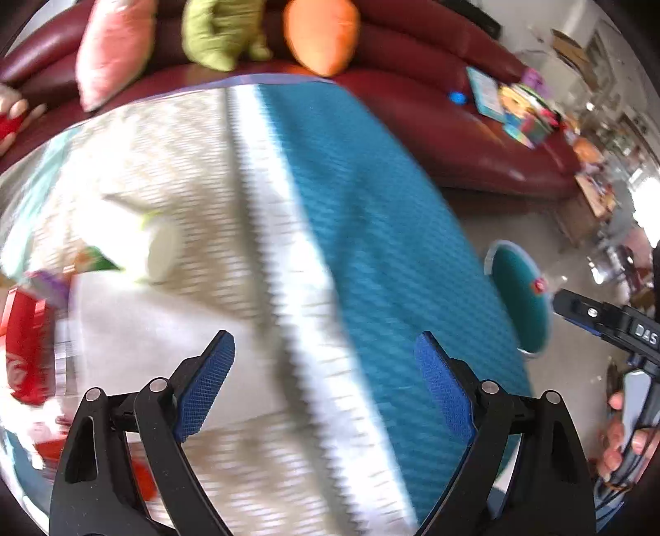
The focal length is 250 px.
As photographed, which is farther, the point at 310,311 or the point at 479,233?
the point at 479,233

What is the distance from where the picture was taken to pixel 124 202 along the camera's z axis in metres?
0.15

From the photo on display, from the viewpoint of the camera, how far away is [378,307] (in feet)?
0.68

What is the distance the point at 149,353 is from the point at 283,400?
98 mm

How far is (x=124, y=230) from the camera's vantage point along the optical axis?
13.7 cm

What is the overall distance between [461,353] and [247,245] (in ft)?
0.73

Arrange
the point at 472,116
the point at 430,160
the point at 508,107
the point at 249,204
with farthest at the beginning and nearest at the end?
the point at 508,107 → the point at 472,116 → the point at 430,160 → the point at 249,204

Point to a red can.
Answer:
(27, 350)

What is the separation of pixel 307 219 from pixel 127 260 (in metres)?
0.16

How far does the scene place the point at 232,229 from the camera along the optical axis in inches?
8.50

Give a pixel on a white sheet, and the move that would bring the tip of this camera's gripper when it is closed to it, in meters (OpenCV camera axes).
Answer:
(165,342), offset (-0.106, 0.015, 0.012)

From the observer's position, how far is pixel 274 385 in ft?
0.54

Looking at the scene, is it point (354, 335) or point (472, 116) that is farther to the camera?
point (472, 116)

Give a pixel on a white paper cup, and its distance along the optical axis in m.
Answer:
(152, 251), 0.153 m

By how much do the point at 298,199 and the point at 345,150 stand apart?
113 mm

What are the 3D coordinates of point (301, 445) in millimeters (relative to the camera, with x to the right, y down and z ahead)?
(-15, 125, 146)

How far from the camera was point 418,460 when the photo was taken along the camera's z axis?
153mm

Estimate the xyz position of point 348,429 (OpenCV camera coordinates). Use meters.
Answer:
(0.019, 0.118, 0.158)

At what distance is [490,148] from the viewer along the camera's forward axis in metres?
0.63

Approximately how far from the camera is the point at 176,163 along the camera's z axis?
23.7cm
